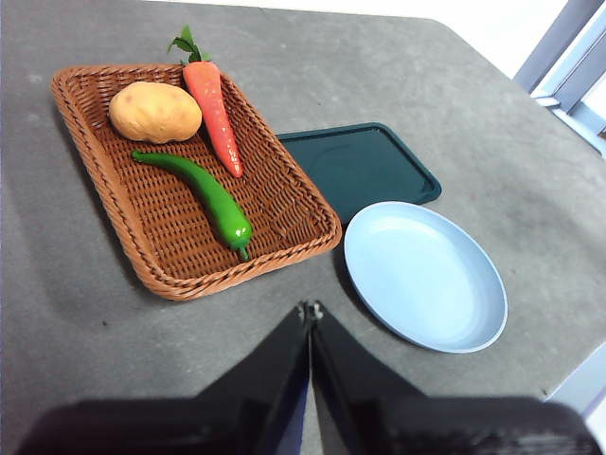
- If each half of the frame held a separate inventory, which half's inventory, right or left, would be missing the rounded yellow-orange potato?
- Right.
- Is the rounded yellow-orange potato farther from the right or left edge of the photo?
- Right.
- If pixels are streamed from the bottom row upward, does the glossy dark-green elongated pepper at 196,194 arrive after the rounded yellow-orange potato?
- No.
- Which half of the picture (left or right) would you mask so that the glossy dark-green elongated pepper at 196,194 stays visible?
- Right.
